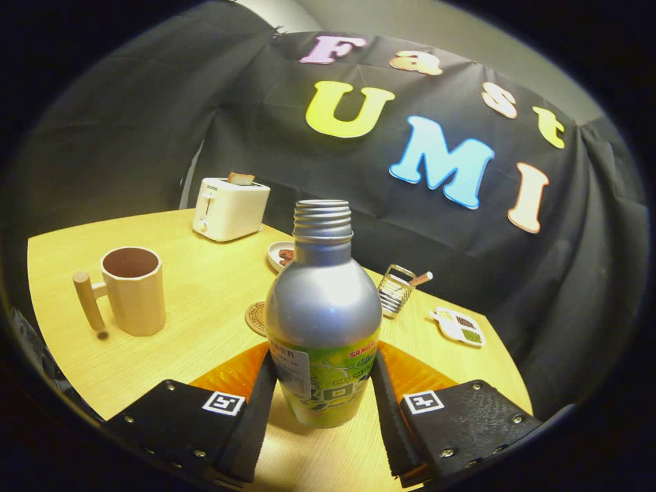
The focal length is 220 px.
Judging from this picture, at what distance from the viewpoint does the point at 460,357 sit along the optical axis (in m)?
0.348

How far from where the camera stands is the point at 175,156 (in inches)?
33.08

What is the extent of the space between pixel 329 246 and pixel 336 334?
4.4cm

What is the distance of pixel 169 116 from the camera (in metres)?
0.662

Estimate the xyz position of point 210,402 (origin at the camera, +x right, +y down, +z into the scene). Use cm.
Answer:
(-4.7, 7.1, 5.8)

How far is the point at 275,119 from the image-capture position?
78.8 centimetres

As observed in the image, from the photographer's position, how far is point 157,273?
0.209 metres

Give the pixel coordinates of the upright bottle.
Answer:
(323, 307)

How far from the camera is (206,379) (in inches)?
3.18

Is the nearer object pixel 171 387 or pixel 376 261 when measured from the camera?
pixel 171 387

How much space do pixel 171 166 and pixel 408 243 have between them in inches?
45.29

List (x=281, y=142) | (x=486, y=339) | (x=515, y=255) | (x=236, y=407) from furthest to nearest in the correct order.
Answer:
(x=281, y=142), (x=515, y=255), (x=486, y=339), (x=236, y=407)

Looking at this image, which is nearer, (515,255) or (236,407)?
(236,407)

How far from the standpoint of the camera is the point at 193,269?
0.398 m

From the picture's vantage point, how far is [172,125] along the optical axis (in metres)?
0.714

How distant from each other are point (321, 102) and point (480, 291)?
1.018 meters

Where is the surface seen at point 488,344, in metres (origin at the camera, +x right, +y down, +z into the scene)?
(0.415, 0.282, 0.410)

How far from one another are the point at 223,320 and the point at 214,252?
0.808 feet
